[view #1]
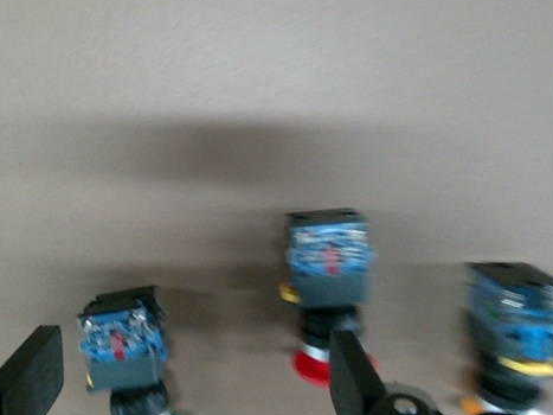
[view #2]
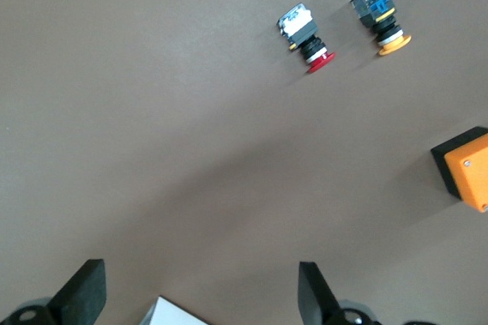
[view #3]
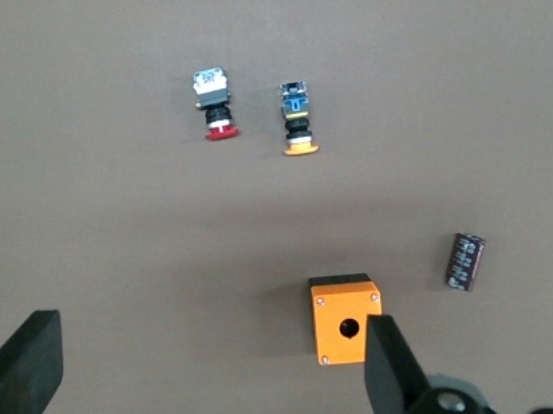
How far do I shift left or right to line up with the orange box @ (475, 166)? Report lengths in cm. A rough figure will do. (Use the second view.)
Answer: right: 32
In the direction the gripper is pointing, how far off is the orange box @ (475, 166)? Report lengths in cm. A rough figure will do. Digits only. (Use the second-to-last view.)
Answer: 24
